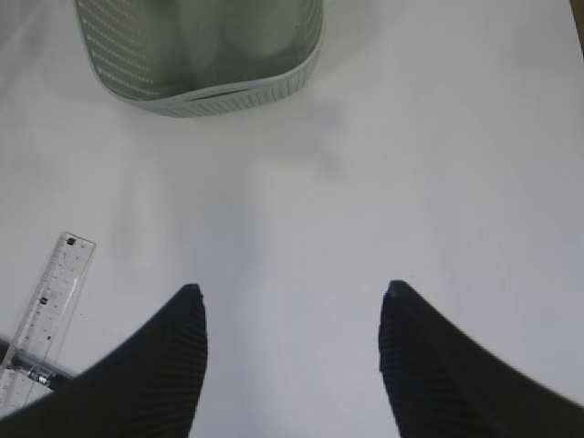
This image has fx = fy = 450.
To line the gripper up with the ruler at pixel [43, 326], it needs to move 194 mm left.
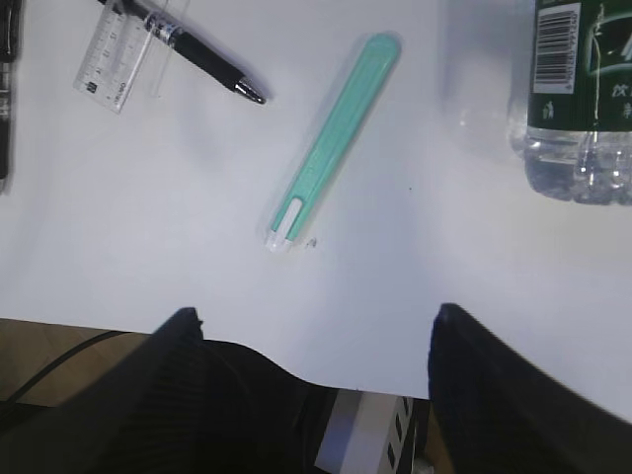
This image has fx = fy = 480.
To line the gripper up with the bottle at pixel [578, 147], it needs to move 101 mm right.
